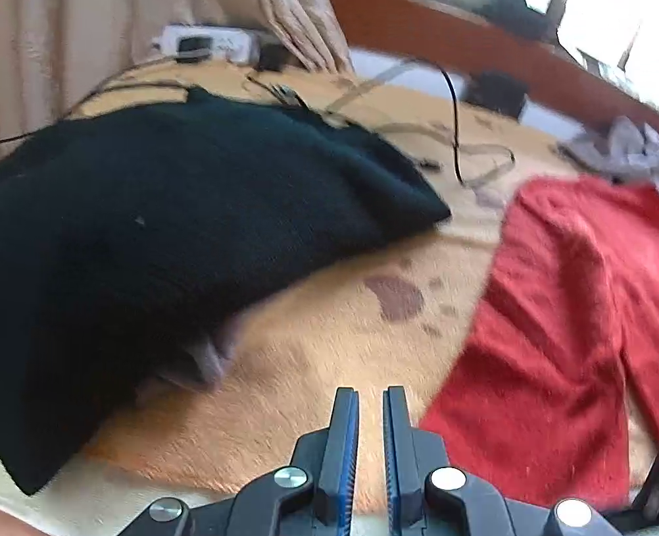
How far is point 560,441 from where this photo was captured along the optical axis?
0.175 meters

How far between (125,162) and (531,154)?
21.65 inches

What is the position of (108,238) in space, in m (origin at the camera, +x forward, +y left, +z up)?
(0.153, 0.094, 0.014)

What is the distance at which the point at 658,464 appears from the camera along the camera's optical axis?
4.27 inches

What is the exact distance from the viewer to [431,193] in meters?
0.307

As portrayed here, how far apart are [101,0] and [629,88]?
0.960 m

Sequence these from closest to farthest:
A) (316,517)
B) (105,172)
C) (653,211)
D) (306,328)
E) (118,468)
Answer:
1. (316,517)
2. (118,468)
3. (105,172)
4. (306,328)
5. (653,211)

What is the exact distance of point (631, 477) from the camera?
0.551ft

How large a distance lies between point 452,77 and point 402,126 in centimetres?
24.1

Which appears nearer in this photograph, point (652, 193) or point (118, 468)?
point (118, 468)

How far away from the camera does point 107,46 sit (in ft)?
1.707

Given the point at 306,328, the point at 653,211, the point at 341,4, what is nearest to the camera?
the point at 306,328

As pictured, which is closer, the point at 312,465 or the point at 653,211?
the point at 312,465

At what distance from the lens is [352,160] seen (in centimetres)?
26.1

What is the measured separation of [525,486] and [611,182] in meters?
0.603

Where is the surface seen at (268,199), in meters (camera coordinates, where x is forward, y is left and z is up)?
(0.203, 0.031, 0.035)

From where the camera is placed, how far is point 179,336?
15.8 centimetres

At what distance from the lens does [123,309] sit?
143 millimetres

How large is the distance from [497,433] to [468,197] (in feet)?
0.836

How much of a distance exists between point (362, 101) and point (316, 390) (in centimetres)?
44.2

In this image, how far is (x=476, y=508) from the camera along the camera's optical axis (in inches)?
2.49

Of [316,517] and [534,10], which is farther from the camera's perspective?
[534,10]

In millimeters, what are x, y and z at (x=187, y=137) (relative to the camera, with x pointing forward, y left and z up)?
(214, 82, 74)
